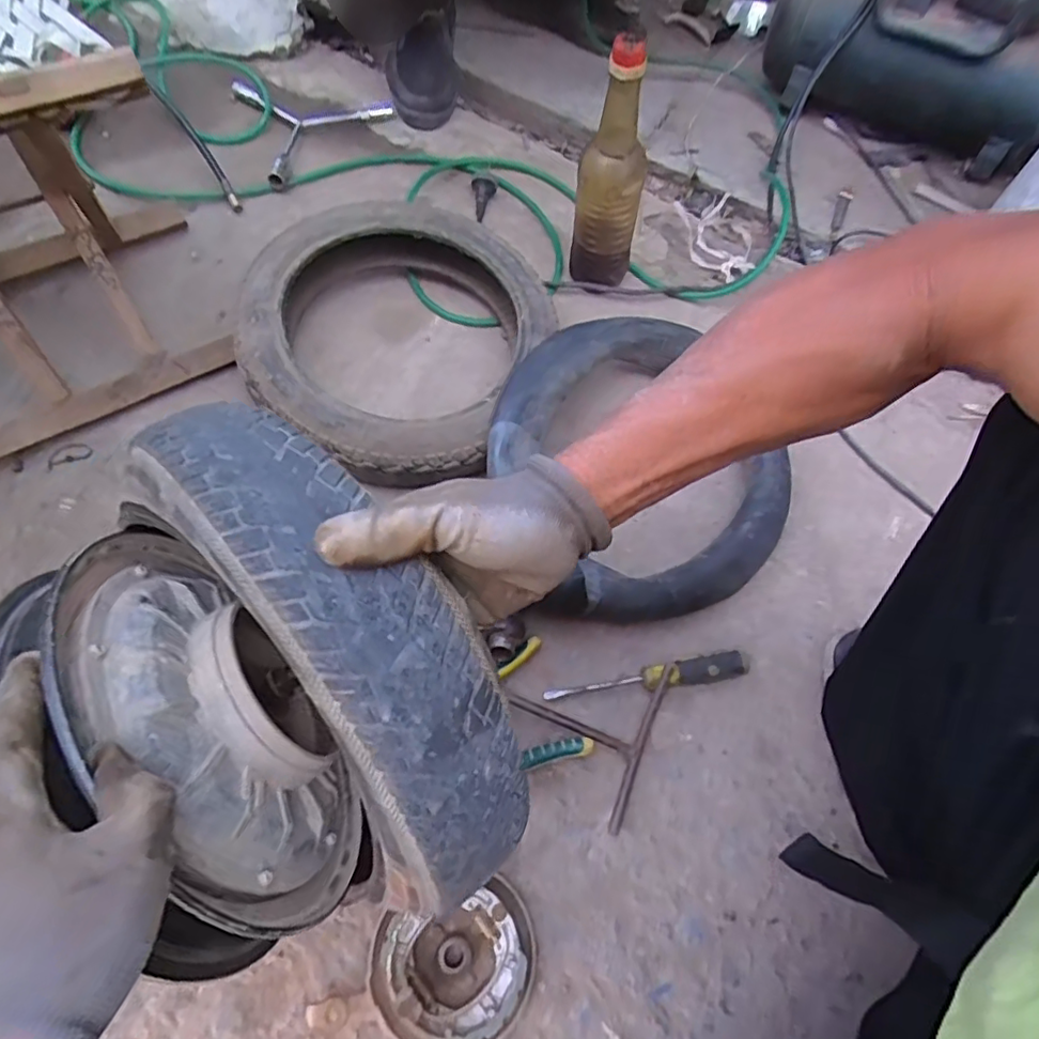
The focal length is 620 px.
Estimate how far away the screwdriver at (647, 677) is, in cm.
58.9
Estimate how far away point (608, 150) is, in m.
0.668
